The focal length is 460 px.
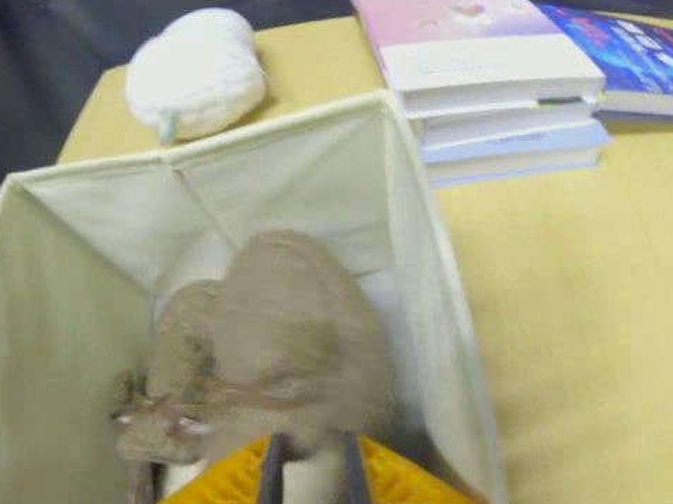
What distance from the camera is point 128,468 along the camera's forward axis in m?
0.224

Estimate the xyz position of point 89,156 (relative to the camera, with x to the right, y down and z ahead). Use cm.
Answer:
(-28.6, -13.1, 47.2)

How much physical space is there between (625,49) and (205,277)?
1.465ft

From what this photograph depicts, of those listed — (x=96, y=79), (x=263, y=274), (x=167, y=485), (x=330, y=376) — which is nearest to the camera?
(x=330, y=376)

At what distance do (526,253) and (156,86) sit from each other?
0.351 m

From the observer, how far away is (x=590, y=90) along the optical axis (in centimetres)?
29.5

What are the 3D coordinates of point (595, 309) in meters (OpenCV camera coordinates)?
(0.182, 0.044, 0.285)

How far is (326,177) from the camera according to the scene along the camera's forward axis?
8.26 inches

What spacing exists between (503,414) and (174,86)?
0.395 metres

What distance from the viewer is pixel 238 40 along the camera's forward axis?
1.302ft

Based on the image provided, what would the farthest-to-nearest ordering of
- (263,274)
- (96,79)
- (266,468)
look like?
(96,79) > (263,274) > (266,468)

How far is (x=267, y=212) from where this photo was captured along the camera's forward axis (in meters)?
0.227

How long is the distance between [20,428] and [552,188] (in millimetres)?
396

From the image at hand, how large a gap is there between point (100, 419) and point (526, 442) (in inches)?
10.01

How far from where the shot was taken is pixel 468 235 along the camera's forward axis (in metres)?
0.331

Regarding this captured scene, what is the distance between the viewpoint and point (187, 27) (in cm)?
40.0

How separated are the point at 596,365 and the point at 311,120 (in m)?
0.251

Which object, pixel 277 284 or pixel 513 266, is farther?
pixel 513 266

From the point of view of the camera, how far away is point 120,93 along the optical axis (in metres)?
0.536

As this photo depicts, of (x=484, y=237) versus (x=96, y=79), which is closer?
(x=484, y=237)

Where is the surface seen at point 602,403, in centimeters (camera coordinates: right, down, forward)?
(17.5, 11.1, 25.1)

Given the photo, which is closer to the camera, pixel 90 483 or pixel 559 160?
pixel 90 483

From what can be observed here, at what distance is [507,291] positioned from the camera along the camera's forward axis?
0.303m
